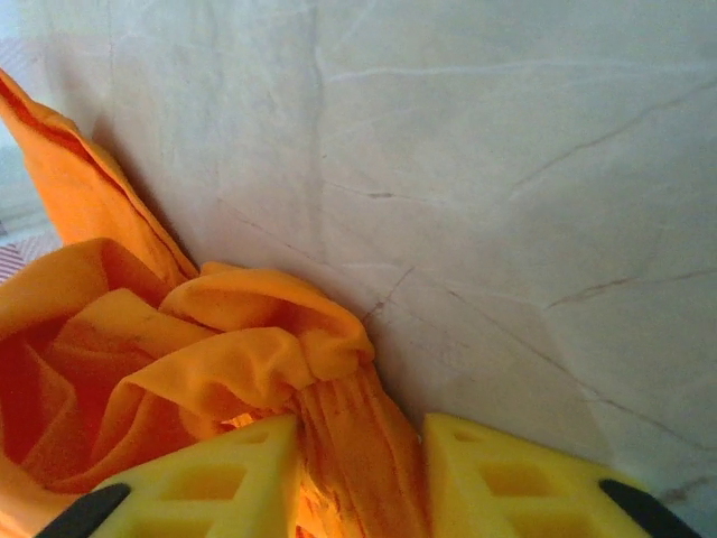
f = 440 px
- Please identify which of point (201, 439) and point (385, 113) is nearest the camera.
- point (385, 113)
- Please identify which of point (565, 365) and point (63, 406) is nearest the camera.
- point (565, 365)
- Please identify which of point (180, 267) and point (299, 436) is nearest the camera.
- point (299, 436)
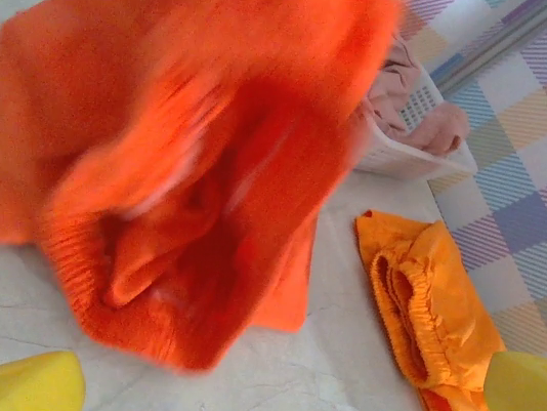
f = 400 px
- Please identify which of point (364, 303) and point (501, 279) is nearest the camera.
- point (364, 303)
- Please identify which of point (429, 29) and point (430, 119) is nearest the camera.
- point (430, 119)
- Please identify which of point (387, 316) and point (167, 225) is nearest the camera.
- point (167, 225)
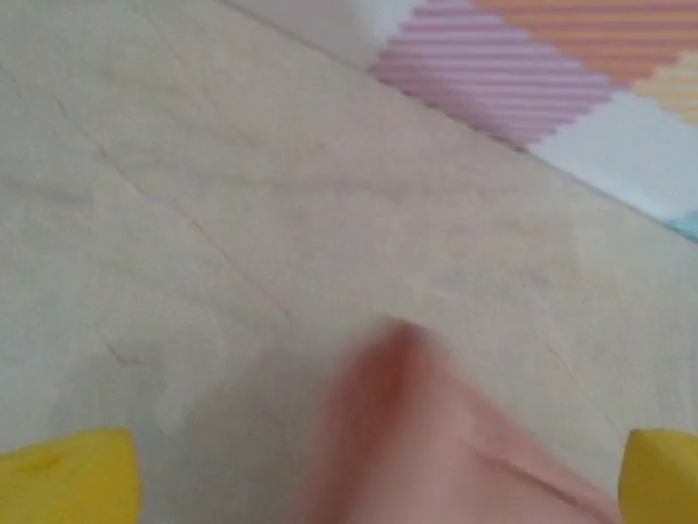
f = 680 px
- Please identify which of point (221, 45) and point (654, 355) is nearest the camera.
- point (221, 45)
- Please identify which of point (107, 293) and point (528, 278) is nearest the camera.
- point (107, 293)
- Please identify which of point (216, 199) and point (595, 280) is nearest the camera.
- point (216, 199)
